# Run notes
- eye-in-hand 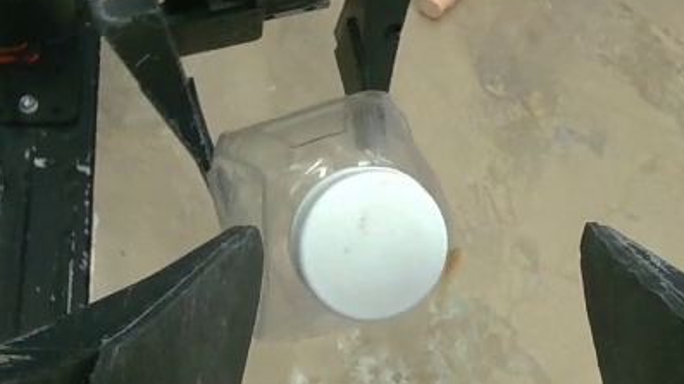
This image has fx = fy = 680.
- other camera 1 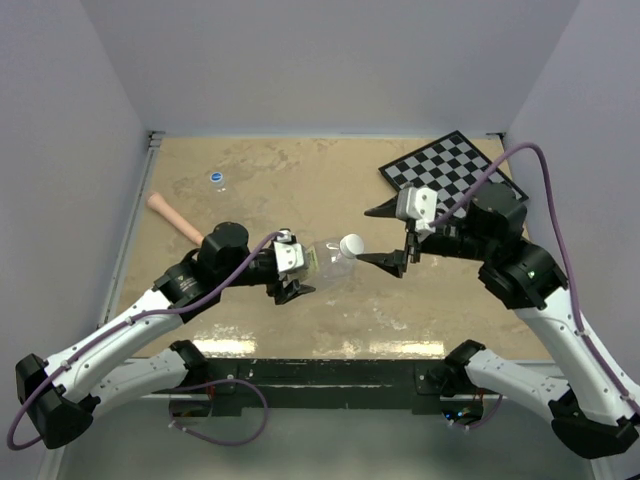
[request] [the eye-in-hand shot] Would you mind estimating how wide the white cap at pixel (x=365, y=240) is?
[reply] Approximately 40 mm
